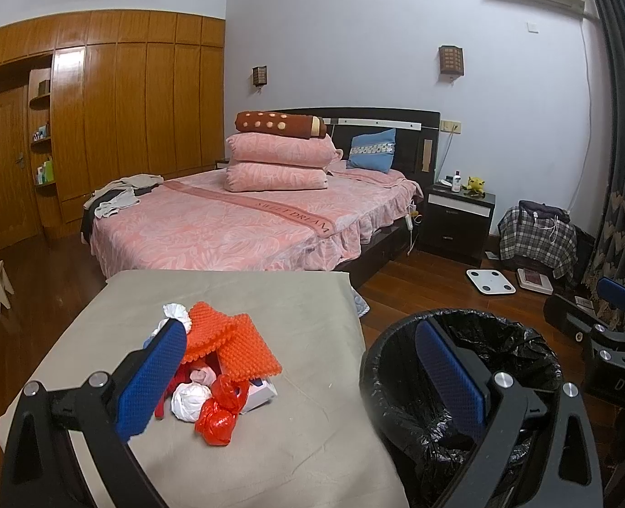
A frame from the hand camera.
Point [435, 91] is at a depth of 1.8 m.
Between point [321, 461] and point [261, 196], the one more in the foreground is point [321, 461].
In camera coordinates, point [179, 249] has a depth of 0.8 m.
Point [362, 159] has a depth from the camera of 2.1 m.
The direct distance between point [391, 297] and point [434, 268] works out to 0.5 m.
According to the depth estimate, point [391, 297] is 1.4 m from the camera.
